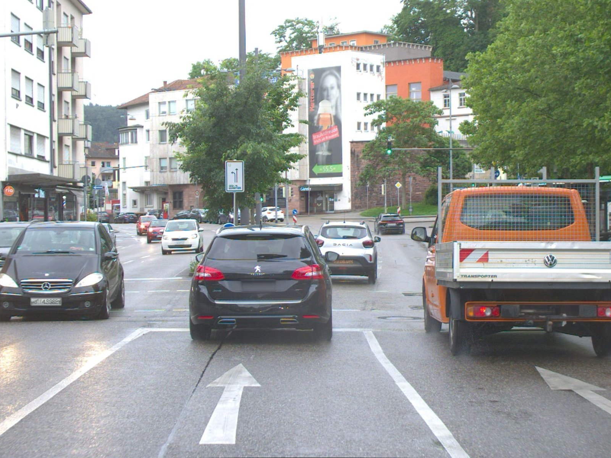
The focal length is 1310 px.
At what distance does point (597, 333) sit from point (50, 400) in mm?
6155

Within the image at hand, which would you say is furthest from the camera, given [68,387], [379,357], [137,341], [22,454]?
[137,341]

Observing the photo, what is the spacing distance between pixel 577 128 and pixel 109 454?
4703 centimetres

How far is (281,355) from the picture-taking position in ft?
47.5

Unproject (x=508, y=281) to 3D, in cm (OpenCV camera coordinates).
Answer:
(202, 52, 1301)

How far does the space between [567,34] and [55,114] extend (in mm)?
40422

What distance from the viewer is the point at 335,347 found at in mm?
15362

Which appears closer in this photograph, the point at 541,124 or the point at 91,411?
the point at 91,411

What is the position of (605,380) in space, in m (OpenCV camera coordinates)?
(2.87, 1.44, 12.51)

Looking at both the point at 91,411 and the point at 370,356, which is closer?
the point at 91,411

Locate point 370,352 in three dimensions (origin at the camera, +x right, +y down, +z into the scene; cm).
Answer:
(75, 140, 1496)

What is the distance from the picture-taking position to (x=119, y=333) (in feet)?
58.3

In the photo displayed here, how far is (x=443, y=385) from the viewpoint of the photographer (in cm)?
1194

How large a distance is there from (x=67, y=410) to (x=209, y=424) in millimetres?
1437

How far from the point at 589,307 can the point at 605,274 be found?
4.65 feet

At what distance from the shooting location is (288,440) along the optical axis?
29.3 feet

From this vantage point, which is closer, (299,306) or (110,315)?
(299,306)

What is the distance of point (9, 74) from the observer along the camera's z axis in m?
66.4

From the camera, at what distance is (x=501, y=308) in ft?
43.3

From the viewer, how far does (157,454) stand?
27.2 feet

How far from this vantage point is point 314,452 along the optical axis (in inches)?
330

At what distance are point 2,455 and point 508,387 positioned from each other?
513 cm

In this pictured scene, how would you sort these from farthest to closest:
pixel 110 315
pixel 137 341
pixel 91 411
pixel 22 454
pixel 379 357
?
pixel 110 315 > pixel 137 341 > pixel 379 357 > pixel 91 411 > pixel 22 454
